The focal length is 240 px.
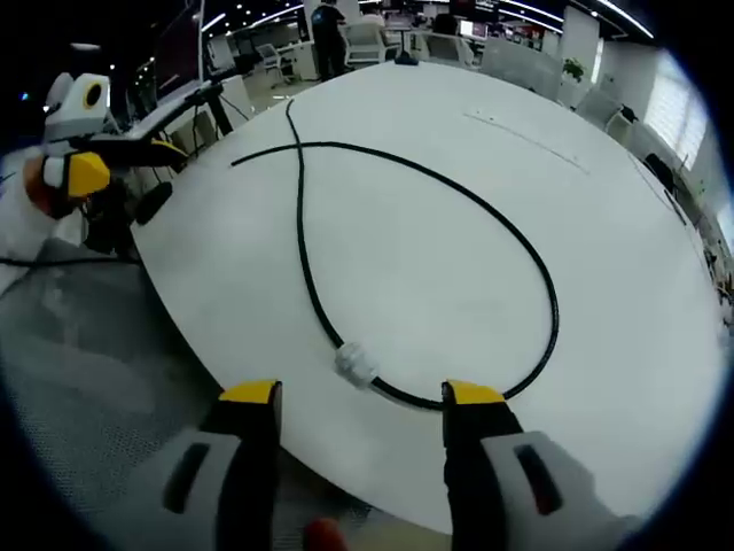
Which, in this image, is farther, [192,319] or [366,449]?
[192,319]

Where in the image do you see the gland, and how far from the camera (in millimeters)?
(357,363), 159 millimeters

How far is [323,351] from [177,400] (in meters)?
0.144

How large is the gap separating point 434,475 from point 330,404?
3.66 inches

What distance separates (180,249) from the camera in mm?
252

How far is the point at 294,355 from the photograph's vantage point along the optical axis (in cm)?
17.6

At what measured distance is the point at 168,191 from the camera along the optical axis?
32.9 cm

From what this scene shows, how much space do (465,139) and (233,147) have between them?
0.427 m

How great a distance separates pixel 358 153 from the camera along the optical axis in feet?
1.000

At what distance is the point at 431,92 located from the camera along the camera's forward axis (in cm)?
44.3

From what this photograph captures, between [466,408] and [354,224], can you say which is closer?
[466,408]

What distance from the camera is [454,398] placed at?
0.290 ft

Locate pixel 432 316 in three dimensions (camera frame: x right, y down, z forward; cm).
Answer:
(5.2, 3.0, 18.3)

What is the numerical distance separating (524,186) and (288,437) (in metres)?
0.373

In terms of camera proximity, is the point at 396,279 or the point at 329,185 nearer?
the point at 396,279

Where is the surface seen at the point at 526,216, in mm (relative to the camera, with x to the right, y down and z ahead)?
(184, -70, 227)

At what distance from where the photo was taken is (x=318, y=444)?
0.460ft

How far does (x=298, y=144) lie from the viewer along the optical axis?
0.330 metres
